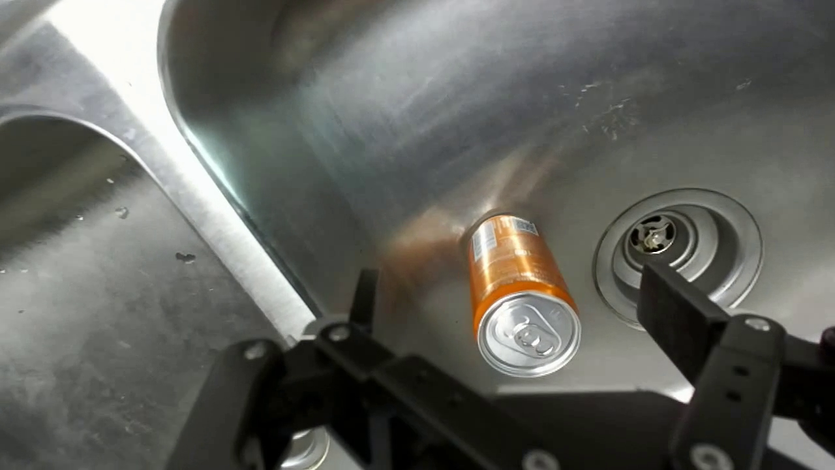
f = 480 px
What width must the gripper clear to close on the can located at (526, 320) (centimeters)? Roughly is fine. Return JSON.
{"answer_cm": 5}
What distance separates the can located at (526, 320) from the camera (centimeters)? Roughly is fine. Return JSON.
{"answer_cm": 25}
